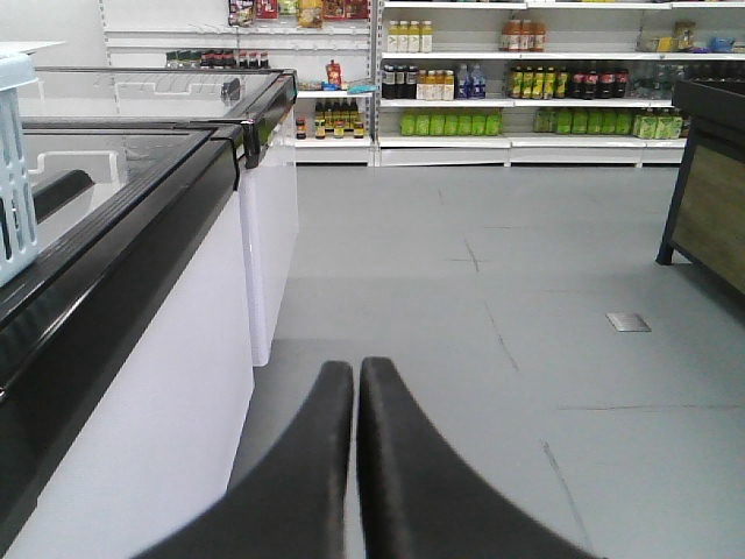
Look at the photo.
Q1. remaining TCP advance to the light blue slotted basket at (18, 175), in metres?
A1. 0.30 metres more.

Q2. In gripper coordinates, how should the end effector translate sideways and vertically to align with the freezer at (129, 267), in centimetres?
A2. It's 18 centimetres left and 11 centimetres down.

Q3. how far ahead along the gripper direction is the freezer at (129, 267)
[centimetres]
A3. It's 33 centimetres.

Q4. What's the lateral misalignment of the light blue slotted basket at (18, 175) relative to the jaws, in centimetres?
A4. Looks like 23 centimetres left.

